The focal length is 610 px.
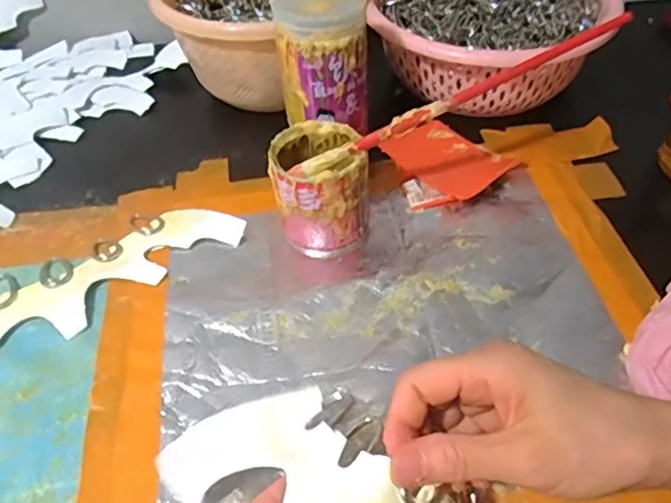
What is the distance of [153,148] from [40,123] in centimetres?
10.0

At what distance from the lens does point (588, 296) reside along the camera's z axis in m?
0.398

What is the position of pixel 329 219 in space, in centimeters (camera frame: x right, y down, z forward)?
(-0.3, -2.1, 41.2)

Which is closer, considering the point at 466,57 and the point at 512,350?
the point at 512,350

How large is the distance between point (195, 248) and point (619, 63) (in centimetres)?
49.7

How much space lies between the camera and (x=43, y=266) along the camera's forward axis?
442 millimetres

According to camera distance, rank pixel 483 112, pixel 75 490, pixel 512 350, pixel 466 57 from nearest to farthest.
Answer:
pixel 512 350
pixel 75 490
pixel 466 57
pixel 483 112

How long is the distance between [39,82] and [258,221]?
279mm

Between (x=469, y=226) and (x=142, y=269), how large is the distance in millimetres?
235

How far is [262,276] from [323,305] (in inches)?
1.98

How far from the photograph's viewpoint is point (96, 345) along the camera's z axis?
0.395 m

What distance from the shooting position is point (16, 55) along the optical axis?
62.4 centimetres

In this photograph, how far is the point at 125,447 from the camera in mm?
345

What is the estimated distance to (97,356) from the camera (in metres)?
0.389

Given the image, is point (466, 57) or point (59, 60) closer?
point (466, 57)

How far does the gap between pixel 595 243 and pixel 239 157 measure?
294 millimetres

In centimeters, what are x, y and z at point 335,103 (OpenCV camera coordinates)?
(0.0, -10.7, 44.3)

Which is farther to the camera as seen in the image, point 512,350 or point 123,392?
point 123,392

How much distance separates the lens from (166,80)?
58.5 cm

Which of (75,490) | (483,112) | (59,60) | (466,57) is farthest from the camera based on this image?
(59,60)

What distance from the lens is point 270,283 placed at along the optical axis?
41.9 centimetres

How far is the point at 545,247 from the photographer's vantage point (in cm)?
42.4

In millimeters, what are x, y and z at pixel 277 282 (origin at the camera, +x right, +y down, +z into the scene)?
(-39, 21, 420)
